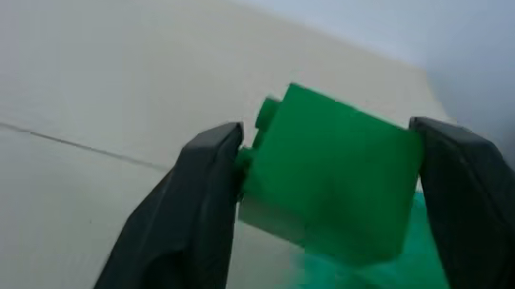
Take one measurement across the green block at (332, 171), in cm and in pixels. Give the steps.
Actual size ≈ 4.0 cm
Endpoints: (302, 246), (358, 110)
Apparent size = √((358 - 302)² + (246 - 110)²) = 147 px
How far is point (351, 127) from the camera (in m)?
0.092
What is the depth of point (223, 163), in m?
0.080
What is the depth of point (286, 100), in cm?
9.3
